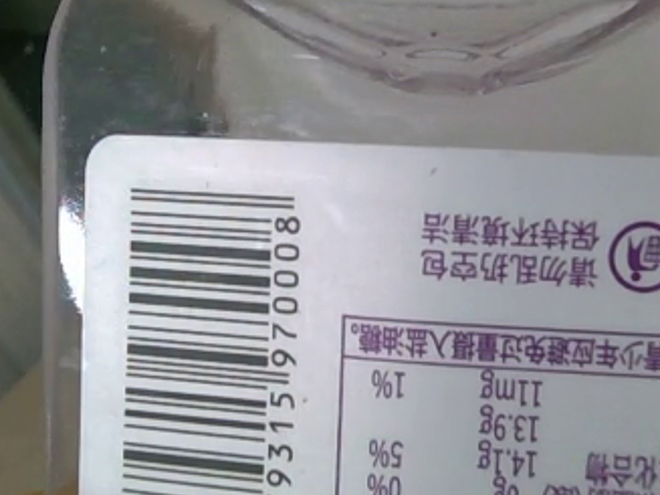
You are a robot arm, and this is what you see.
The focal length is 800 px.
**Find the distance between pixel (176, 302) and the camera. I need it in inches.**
2.5 inches

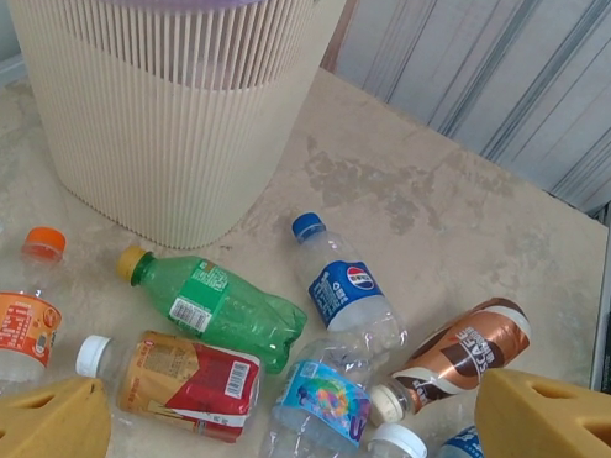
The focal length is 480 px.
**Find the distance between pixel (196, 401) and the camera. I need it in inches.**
12.8 inches

